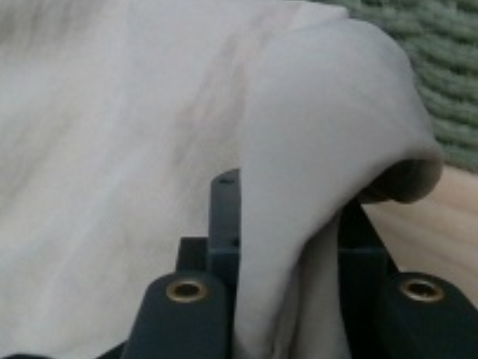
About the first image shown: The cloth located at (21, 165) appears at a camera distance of 5.7 inches.
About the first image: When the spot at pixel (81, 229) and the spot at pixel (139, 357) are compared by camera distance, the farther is the spot at pixel (81, 229).
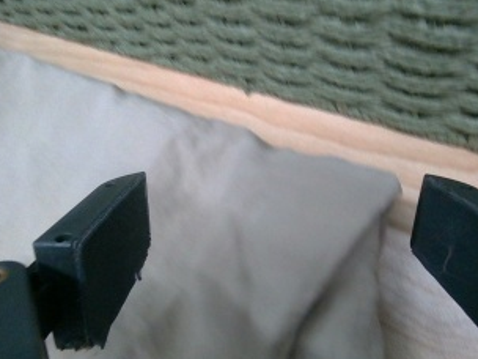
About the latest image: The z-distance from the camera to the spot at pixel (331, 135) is 6.1 inches.
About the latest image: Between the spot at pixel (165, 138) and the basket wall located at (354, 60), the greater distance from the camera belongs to the spot at pixel (165, 138).
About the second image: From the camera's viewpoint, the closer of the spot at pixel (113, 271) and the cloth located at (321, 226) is the spot at pixel (113, 271).
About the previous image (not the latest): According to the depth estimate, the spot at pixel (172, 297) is 2.7 inches from the camera.
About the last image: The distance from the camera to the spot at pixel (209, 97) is 7.2 inches.
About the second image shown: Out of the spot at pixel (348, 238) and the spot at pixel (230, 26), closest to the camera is the spot at pixel (348, 238).
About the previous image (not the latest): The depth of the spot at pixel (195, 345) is 2.3 inches.
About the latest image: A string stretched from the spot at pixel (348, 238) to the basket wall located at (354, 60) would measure 2.7 inches.
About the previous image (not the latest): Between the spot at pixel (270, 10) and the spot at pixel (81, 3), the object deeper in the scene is the spot at pixel (81, 3).
